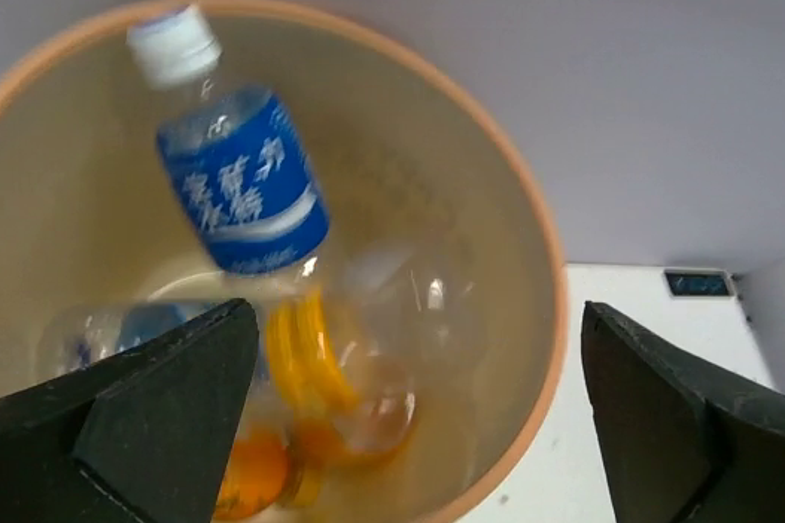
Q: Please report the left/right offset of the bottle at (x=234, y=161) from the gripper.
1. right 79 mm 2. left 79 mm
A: 2
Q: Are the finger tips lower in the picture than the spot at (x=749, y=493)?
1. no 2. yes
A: 1
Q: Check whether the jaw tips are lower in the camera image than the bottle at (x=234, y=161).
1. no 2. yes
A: 2
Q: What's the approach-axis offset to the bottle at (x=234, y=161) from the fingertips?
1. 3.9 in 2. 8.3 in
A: 1
